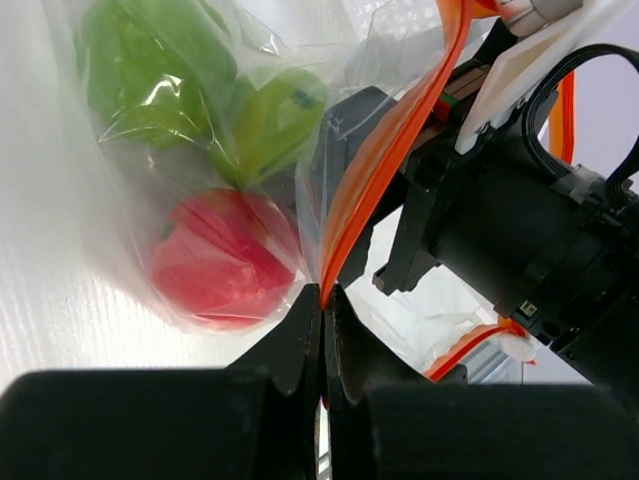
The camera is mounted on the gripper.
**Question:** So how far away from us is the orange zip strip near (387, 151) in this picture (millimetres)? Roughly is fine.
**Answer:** About 125mm

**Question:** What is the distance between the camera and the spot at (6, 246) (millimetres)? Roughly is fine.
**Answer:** About 207mm

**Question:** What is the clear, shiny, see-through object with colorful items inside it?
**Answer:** It is a transparent plastic bag.

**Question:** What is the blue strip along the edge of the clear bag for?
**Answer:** The strip along the edge of the clear bag is orange, not blue, and it looks like the bag's zip closure.

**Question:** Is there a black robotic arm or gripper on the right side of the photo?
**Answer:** Yes, a black robotic device is visible on the right side.

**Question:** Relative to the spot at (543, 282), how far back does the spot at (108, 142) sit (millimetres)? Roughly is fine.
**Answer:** About 97mm

